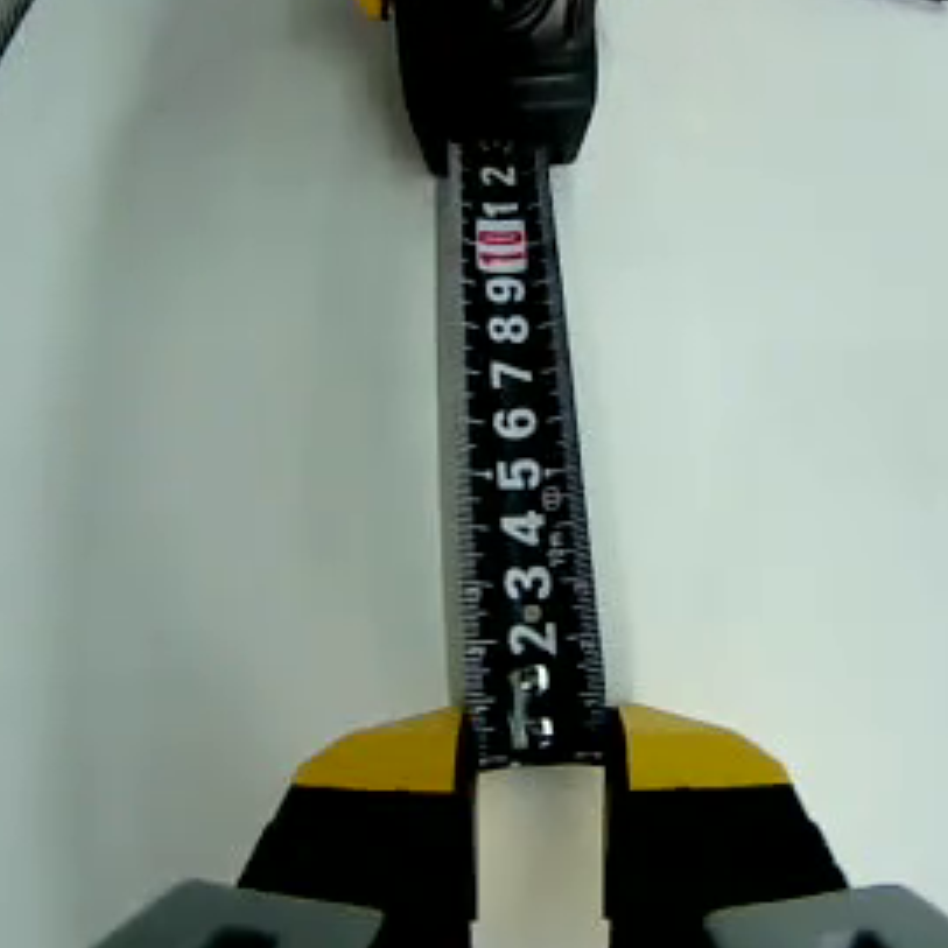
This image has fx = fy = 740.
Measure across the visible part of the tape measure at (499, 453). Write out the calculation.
True size ≈ 2.2 cm
Edges: (455, 456), (577, 449)
Size in pixels = sqrt((577 - 455)^2 + (456 - 449)^2) = 122 px
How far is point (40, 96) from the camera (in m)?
0.197
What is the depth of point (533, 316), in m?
0.146
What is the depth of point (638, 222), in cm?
16.8
